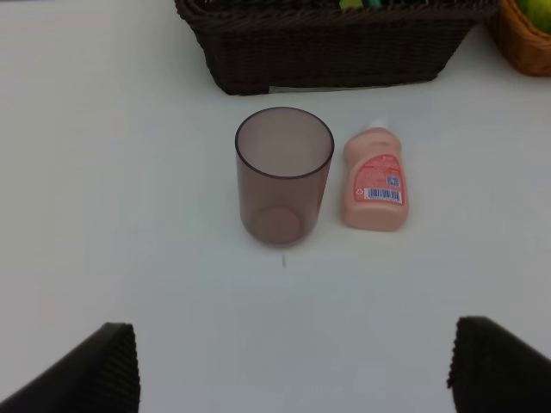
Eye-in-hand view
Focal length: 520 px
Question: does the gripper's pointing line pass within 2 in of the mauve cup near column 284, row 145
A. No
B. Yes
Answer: B

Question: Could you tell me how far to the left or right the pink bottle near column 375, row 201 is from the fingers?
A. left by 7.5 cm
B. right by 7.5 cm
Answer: B

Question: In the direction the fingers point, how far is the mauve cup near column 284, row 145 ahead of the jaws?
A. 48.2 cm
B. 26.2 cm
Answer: B

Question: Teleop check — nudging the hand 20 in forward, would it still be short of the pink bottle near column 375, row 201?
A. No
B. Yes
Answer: A

